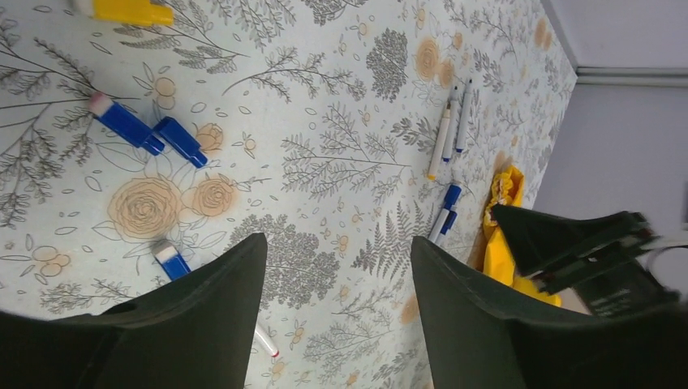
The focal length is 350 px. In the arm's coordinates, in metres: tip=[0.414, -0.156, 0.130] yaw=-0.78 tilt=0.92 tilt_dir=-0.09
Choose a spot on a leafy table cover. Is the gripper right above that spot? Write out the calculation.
Leafy table cover: at (304, 84)
Spot straight below the gripper: (212, 182)
Error right in the image ≈ 0.077 m
Error up in the image ≈ 0.060 m
Image right, in the arm's axes = (cos(yaw), sin(yaw)) = (cos(-0.78), sin(-0.78)) = (0.711, -0.703)
Image up, in the arm's axes = (-sin(yaw), cos(yaw)) = (0.703, 0.711)
Move = error right * image right + error up * image up = 0.077 * (0.711, -0.703) + 0.060 * (0.703, 0.711) = (0.097, -0.011) m
New position = tip + move = (0.414, -0.156) + (0.097, -0.011) = (0.511, -0.167) m
Distance to move = sqrt(0.097^2 + (-0.011)^2) = 0.098 m
Lined up (within 0.02 m)? 0.098 >= 0.02, so no
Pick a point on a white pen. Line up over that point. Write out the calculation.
White pen: at (436, 160)
Spot straight below the gripper: (212, 182)
Error right in the image ≈ 0.261 m
Error up in the image ≈ -0.026 m (measured in the arm's xy plane; from this camera angle, the point appears above the landing spot)
Image right, in the arm's axes = (cos(yaw), sin(yaw)) = (cos(-0.78), sin(-0.78)) = (0.711, -0.703)
Image up, in the arm's axes = (-sin(yaw), cos(yaw)) = (0.703, 0.711)
Move = error right * image right + error up * image up = 0.261 * (0.711, -0.703) + (-0.026) * (0.703, 0.711) = (0.167, -0.202) m
New position = tip + move = (0.414, -0.156) + (0.167, -0.202) = (0.581, -0.358) m
Distance to move = sqrt(0.167^2 + (-0.202)^2) = 0.262 m
Lined up to begin with (within 0.02 m)? 0.262 >= 0.02, so no
